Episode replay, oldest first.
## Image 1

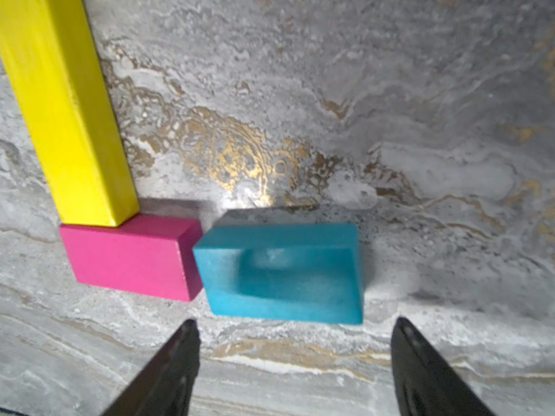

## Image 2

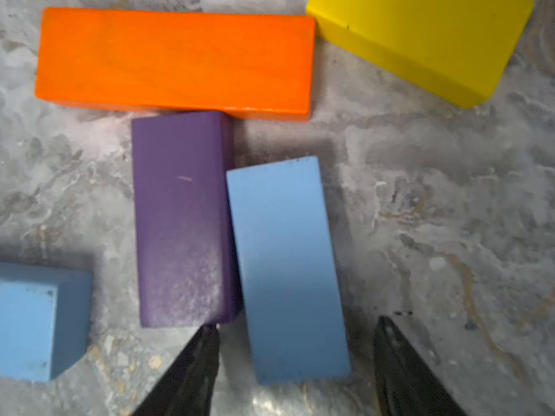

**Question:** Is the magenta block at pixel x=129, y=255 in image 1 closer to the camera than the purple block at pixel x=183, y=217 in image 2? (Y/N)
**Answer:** N.

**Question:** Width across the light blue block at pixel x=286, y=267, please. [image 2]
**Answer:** 28 millimeters.

